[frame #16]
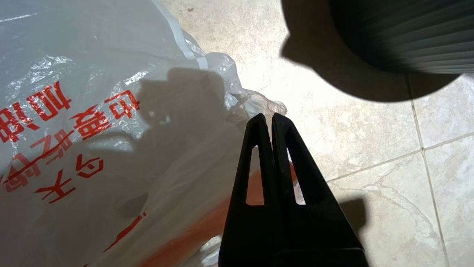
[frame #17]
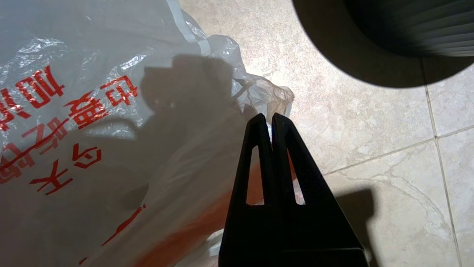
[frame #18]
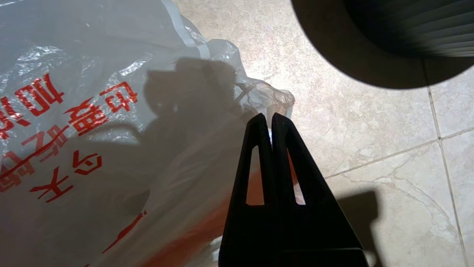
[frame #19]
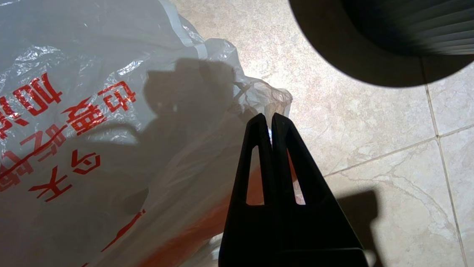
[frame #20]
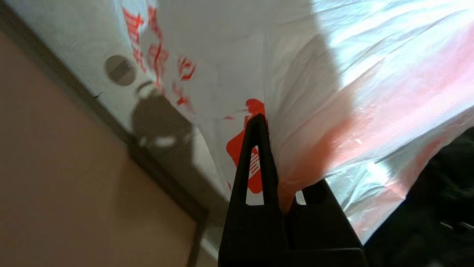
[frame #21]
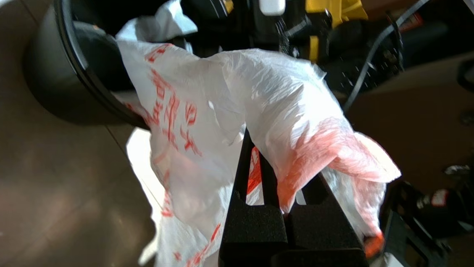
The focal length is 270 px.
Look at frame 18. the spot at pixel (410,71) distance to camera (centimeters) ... 31.0
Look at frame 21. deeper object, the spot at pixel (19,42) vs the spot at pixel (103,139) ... spot at pixel (103,139)
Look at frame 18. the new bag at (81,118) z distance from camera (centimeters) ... 19.4
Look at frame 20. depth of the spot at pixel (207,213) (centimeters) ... 65.9
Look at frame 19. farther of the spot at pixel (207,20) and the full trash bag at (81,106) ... spot at pixel (207,20)
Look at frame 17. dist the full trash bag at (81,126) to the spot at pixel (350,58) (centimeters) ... 27.8
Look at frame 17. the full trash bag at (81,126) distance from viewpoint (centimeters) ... 19.7
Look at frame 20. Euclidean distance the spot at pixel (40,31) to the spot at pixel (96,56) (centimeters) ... 9.8
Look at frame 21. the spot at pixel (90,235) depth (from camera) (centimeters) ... 51.5
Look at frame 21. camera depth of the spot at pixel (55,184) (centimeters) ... 48.1
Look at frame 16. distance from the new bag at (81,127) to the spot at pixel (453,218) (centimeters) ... 45.0
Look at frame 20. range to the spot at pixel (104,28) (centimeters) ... 50.4
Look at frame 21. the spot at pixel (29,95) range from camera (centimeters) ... 46.5
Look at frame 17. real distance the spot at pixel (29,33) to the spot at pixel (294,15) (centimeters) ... 24.1
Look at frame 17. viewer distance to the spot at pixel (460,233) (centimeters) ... 35.3
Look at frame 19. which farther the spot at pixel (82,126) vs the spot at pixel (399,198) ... spot at pixel (399,198)
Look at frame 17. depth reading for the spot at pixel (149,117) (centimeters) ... 21.6
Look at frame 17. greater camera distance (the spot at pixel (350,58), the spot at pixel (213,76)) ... spot at pixel (350,58)
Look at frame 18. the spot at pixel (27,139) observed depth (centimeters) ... 17.3
